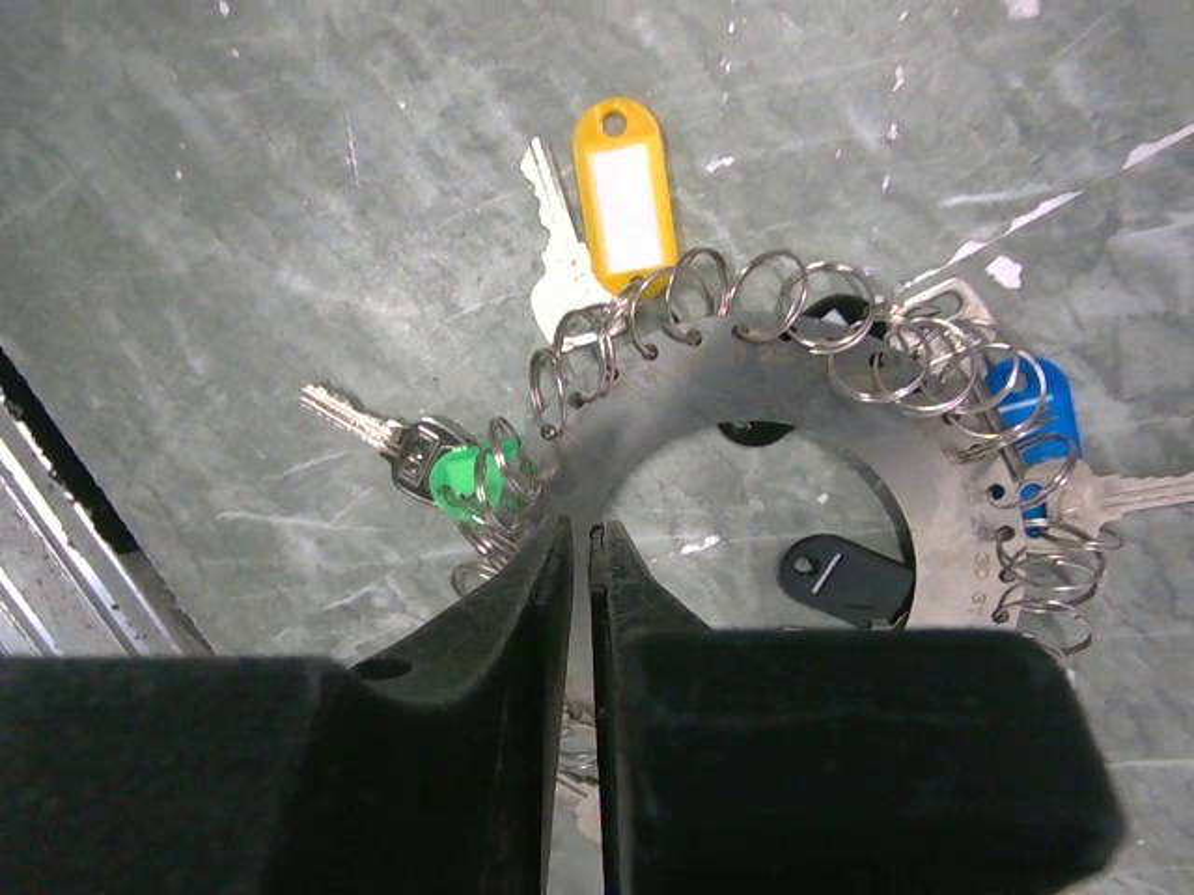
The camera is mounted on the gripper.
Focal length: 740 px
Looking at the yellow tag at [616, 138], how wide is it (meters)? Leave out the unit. 0.021
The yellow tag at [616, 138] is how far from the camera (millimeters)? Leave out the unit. 180
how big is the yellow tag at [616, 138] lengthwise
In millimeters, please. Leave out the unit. 43
